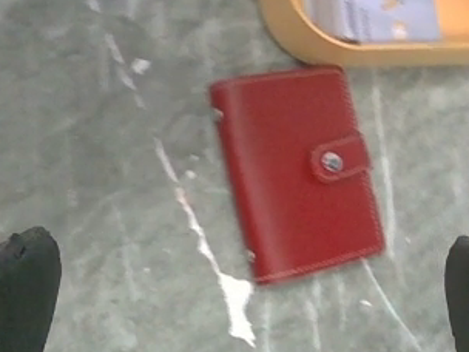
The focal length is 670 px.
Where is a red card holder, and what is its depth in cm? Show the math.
Pixel: (286, 119)
Edges: (276, 73), (323, 269)
Size in the image = sqrt((323 - 276)^2 + (269 - 73)^2) = 202 px
Physical size ≈ 10.3 cm
Depth = focal length * physical size / size in the image = 670 * 10.3 / 202 = 34.2 cm
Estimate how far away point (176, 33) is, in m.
0.348
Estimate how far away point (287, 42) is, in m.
0.360
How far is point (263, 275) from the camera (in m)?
0.331
